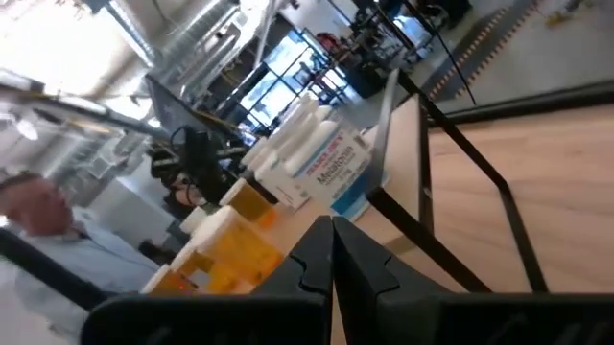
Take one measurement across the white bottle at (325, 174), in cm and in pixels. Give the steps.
Real span ≈ 4.7 cm
Edges: (309, 193), (354, 141)
Span in pixels = √((354 - 309)² + (193 - 141)²) = 69 px
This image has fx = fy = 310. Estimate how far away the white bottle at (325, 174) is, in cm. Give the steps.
Distance from the camera = focal length · real span / span in pixels = 310 · 4.7 / 69 = 21.1 cm
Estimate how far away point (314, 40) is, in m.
3.66
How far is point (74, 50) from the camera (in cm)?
301.6
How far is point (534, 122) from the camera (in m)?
0.37
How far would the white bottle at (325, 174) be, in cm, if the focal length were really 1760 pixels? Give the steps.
Distance from the camera = focal length · real span / span in pixels = 1760 · 4.7 / 69 = 119.9 cm
